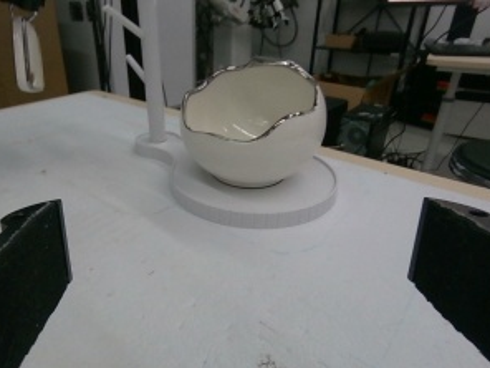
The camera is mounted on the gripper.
(1) Tell me the width of the bowl in the real world. Use inches.
Solution: 4.9
(2) How far off is the bowl from whoever took this picture (inches)?
Solution: 14.9
